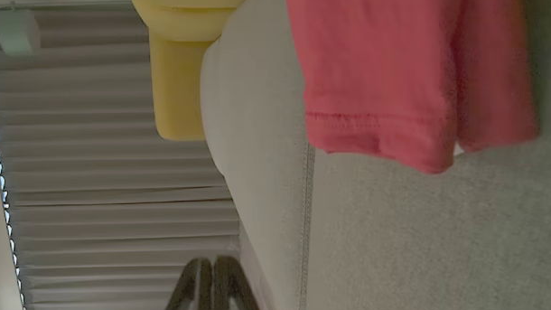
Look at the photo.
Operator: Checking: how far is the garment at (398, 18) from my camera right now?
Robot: Around 17.1 centimetres.
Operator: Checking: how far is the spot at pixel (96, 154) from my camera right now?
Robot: Around 355.3 centimetres.
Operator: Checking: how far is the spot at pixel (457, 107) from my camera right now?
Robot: Around 15.9 centimetres.
